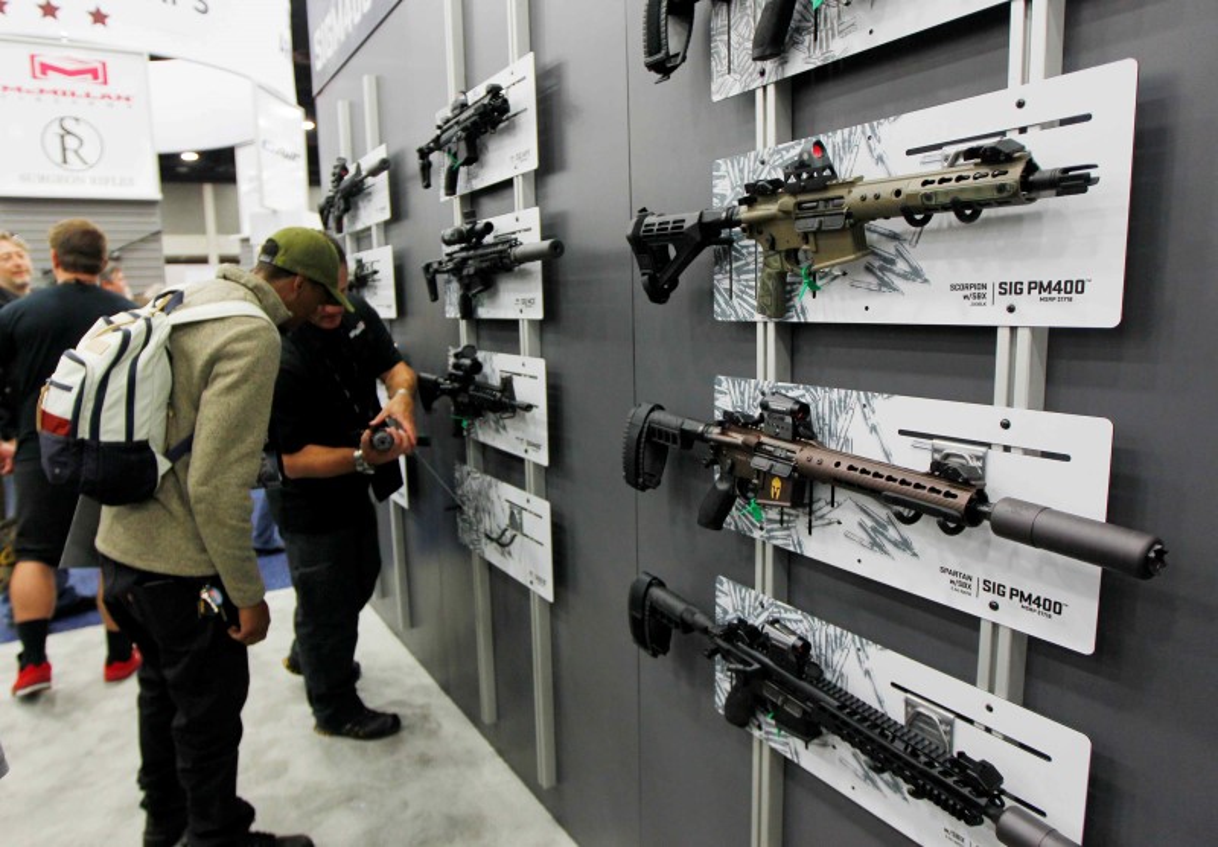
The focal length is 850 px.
distance camera to the black sneaker at (366, 725)	2.67 m.
width of the black sneaker at (366, 725)	0.10 m.
the white backpack at (119, 401) measured length	0.42 m.
the black sneaker at (366, 725) longest dimension	0.26 m.
the white backpack at (119, 401) - width	0.29 m.
